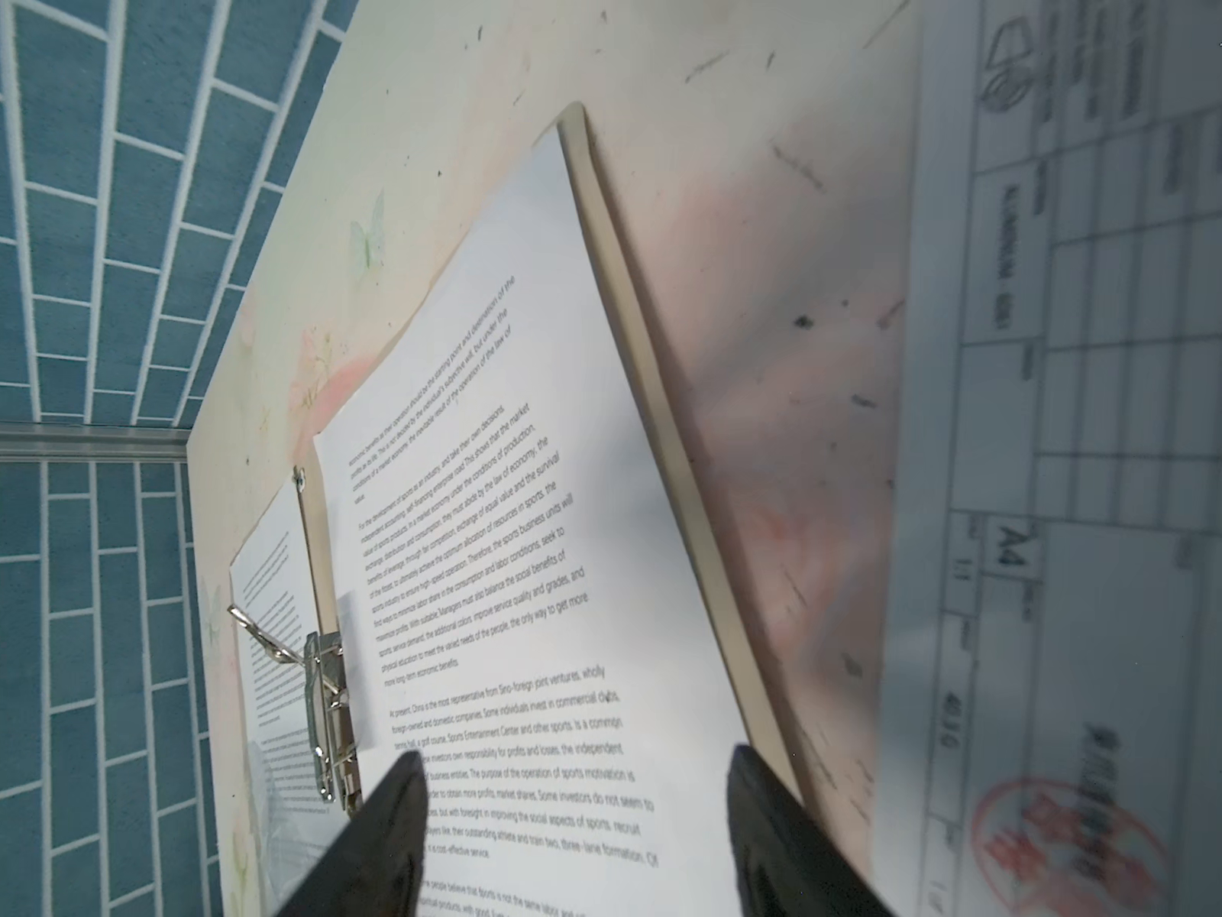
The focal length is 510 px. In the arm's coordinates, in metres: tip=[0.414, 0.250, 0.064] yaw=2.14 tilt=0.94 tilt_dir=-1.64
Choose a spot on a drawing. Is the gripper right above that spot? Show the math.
Drawing: pixel (1012, 46)
Going straight down, the gripper lands at: (699, 702)
Error right in the picture ≈ 0.060 m
Error up in the picture ≈ 0.117 m
Picture right, in the arm's axes = (cos(yaw), sin(yaw)) = (cos(2.14), sin(2.14)) = (-0.539, 0.842)
Picture up, in the arm's axes = (-sin(yaw), cos(yaw)) = (-0.842, -0.539)
Move = error right × picture right + error up × picture up = 0.060 × (-0.539, 0.842) + 0.117 × (-0.842, -0.539) = (-0.131, -0.013) m
Target = tip + move = (0.414, 0.250) + (-0.131, -0.013) = (0.283, 0.237) m
Distance to move = √((-0.131)² + (-0.013)²) = 0.132 m
Lined up (within 0.02 m)? 0.132 ≥ 0.02, so no
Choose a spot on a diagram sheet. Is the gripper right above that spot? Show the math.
Diagram sheet: pixel (1084, 740)
Going straight down, the gripper lands at: (699, 702)
Error right in the picture ≈ 0.066 m
Error up in the picture ≈ 0.012 m, ignoring height (the point only appears below the landing spot because of the viewpoint)
Picture right, in the arm's axes = (cos(yaw), sin(yaw)) = (cos(2.14), sin(2.14)) = (-0.539, 0.842)
Picture up, in the arm's axes = (-sin(yaw), cos(yaw)) = (-0.842, -0.539)
Move = error right × picture right + error up × picture up = 0.066 × (-0.539, 0.842) + 0.012 × (-0.842, -0.539) = (-0.046, 0.049) m
Target = tip + move = (0.414, 0.250) + (-0.046, 0.049) = (0.368, 0.299) m
Distance to move = √((-0.046)² + 0.049²) = 0.067 m
Lined up (within 0.02 m)? 0.067 ≥ 0.02, so no
